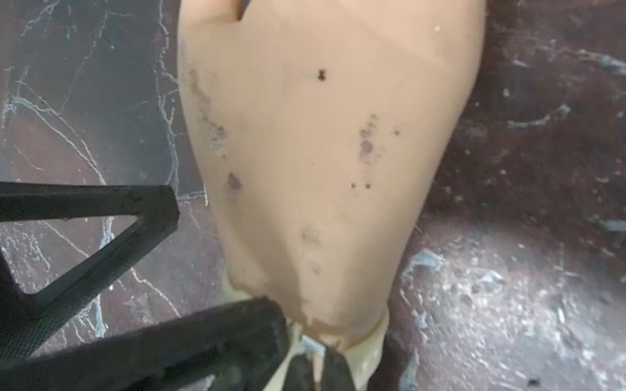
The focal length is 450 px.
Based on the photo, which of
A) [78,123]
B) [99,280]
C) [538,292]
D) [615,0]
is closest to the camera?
[615,0]

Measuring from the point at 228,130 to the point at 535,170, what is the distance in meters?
0.085

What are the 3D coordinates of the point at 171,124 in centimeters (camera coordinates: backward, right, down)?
(-19.6, -6.3, -3.0)

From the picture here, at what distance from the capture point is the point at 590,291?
0.126 meters

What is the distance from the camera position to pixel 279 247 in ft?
0.386

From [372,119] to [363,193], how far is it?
0.017 m

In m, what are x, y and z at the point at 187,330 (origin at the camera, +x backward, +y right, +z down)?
(-0.099, -0.026, 0.026)

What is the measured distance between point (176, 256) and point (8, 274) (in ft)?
0.221

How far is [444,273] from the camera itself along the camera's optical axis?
0.481 ft

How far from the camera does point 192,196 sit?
0.199 metres

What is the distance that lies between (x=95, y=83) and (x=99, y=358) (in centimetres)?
16.8

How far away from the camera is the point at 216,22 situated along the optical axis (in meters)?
0.123

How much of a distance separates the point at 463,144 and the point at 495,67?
0.023 m

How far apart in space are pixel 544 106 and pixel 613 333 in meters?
0.059

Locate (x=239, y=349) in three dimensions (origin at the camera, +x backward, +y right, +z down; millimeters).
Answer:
(-108, -17, 31)

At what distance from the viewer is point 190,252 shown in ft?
0.680

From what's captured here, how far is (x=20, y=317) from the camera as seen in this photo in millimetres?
166

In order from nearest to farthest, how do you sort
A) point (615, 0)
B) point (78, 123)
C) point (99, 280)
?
point (615, 0) < point (99, 280) < point (78, 123)

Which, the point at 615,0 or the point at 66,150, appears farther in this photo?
the point at 66,150

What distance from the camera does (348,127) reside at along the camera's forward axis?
4.28 inches

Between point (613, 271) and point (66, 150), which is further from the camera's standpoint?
point (66, 150)

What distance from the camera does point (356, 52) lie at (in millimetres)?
107

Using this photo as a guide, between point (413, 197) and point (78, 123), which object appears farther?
point (78, 123)
